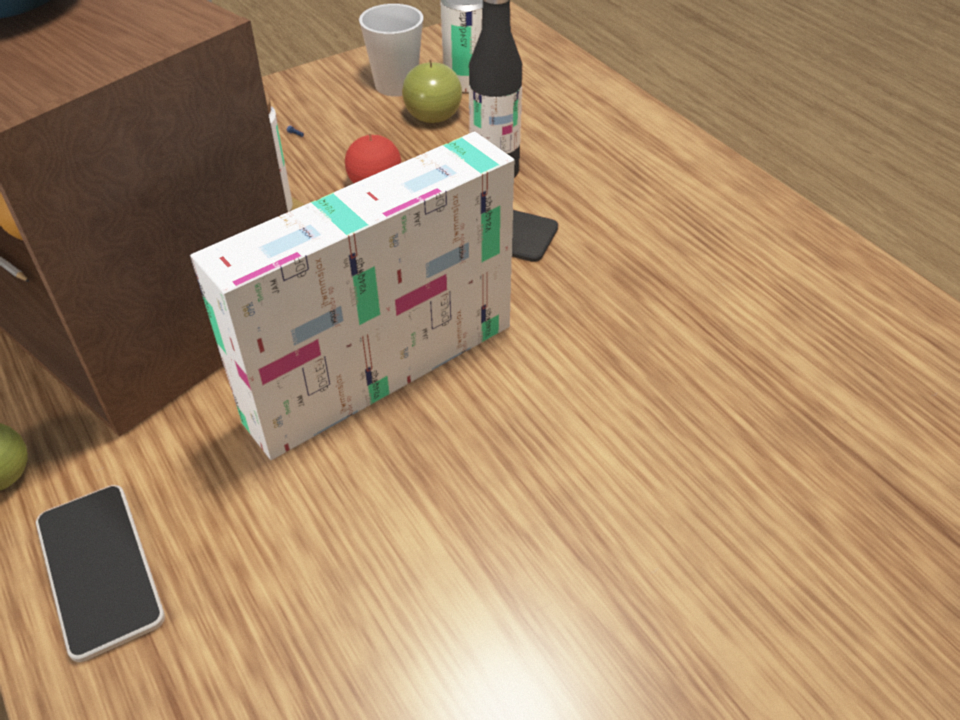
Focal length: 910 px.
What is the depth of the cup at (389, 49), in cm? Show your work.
Physical size ≈ 7.0 cm
Edges: (368, 55), (420, 43)
Size in the image = √((420 − 368)² + (55 − 43)²) = 53 px
Depth = focal length × physical size ÷ size in the image = 910 × 7.0 ÷ 53 = 120.2 cm
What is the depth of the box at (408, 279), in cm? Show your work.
Physical size ≈ 27.8 cm
Edges: (223, 360), (511, 235)
Size in the image = √((511 − 223)² + (360 − 235)²) = 314 px
Depth = focal length × physical size ÷ size in the image = 910 × 27.8 ÷ 314 = 80.6 cm
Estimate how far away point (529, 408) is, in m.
0.841
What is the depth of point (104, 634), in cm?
67.9
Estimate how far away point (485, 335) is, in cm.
89.6
